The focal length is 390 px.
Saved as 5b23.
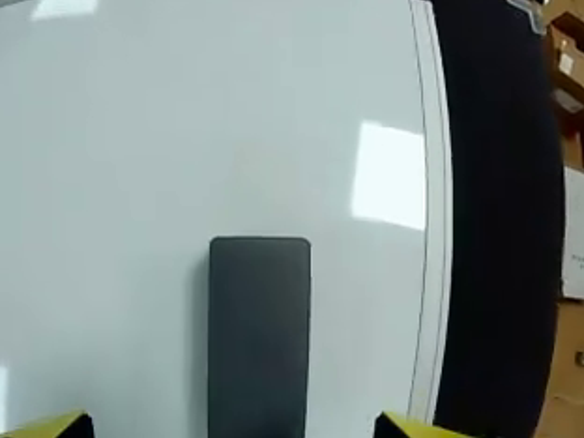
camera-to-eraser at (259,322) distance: 17.7 centimeters
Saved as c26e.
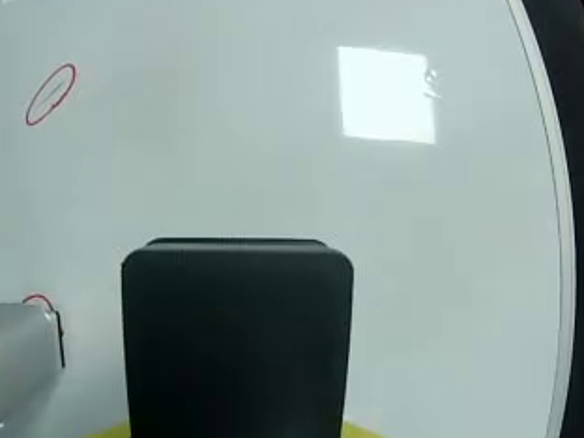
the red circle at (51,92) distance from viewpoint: 20.8 centimeters
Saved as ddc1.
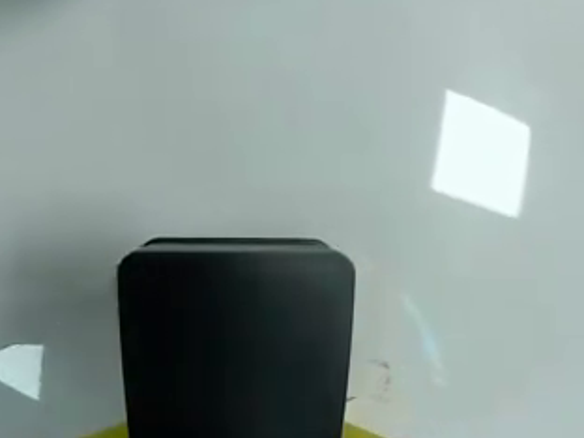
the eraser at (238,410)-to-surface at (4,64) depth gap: 3.5 centimeters
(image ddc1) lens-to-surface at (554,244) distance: 11.0 centimeters
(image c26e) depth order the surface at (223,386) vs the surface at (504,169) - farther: the surface at (504,169)
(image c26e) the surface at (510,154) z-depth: 23.6 centimeters
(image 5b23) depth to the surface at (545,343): 22.3 centimeters
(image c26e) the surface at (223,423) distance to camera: 7.7 centimeters
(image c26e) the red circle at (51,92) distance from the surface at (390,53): 21.4 centimeters
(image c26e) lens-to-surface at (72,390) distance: 19.7 centimeters
